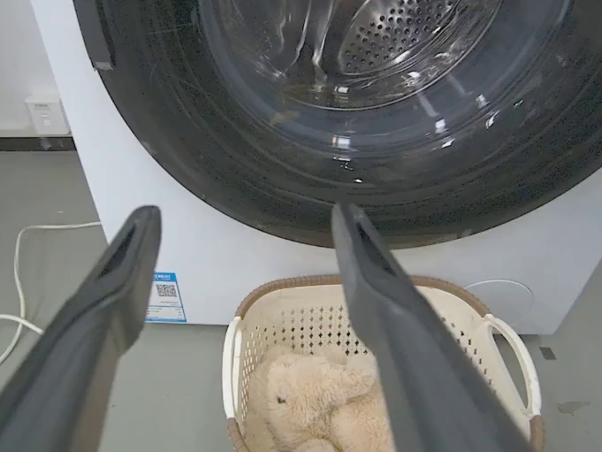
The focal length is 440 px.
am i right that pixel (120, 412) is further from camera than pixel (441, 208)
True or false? True
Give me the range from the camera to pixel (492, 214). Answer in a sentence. I'd say 0.441 metres.
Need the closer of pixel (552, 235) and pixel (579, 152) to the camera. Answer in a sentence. Pixel (579, 152) is nearer.
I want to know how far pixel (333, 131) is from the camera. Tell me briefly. About 0.462 metres.
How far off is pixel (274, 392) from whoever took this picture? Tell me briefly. Maybe 0.485 metres.
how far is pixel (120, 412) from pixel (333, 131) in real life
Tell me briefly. Approximately 0.457 metres.
